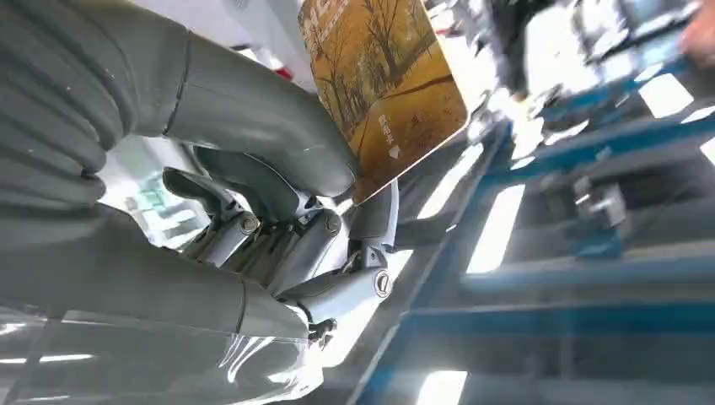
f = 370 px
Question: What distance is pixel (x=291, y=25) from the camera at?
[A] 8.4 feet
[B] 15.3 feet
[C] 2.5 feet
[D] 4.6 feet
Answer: [D] 4.6 feet

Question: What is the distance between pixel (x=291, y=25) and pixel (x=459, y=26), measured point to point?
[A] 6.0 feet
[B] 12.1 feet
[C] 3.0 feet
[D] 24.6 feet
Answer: [C] 3.0 feet

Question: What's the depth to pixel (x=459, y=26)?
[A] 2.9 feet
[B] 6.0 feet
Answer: [B] 6.0 feet

